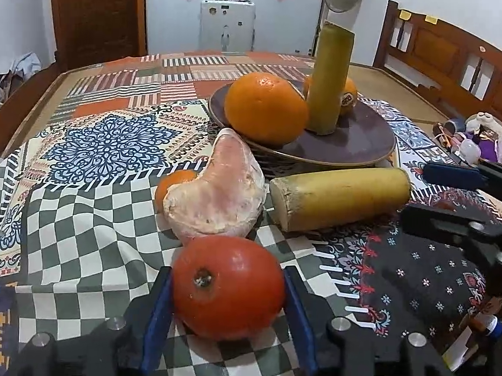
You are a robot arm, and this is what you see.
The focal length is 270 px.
**Question:** If you cut the picture in two and binned the half with the part of the dark purple plate at pixel [362, 138], which half, left or right, did you bin?
**Answer:** right

**Question:** Would lifting the patterned patchwork cloth at pixel [52, 234] straight up in the picture leave it on the right side of the image?
**Answer:** no

